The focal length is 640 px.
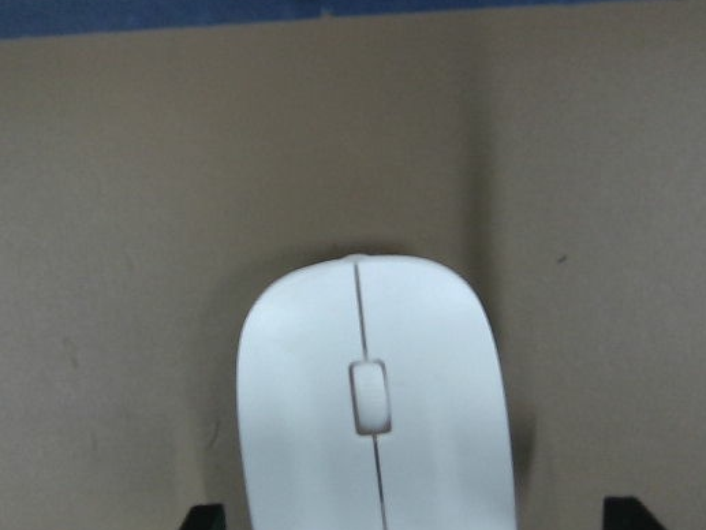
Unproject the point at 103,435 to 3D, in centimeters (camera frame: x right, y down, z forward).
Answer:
(-6.2, 4.2, 15.7)

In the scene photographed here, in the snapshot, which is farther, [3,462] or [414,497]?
[3,462]

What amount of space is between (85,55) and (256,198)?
0.046 m

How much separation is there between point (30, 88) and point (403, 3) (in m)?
0.081

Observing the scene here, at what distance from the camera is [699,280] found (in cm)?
14.7

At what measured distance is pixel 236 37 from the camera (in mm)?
134

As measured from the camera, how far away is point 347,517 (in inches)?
5.37

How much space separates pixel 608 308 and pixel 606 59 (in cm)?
5.6

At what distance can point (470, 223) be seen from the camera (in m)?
0.144

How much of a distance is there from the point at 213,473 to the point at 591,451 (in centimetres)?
9.6

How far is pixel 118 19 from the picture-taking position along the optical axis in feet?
0.438

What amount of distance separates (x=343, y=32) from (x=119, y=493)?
0.124 metres

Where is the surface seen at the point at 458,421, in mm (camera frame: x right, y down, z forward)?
(23, 34, 135)

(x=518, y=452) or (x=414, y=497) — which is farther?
(x=518, y=452)

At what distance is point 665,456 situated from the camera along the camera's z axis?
0.519 feet

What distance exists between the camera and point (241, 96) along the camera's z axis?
5.40 inches

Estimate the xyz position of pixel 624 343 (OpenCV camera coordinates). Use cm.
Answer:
(6.5, 1.9, 15.1)

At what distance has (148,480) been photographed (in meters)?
0.160

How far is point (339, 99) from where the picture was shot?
0.450 ft

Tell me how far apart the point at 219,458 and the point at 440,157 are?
9.1 cm
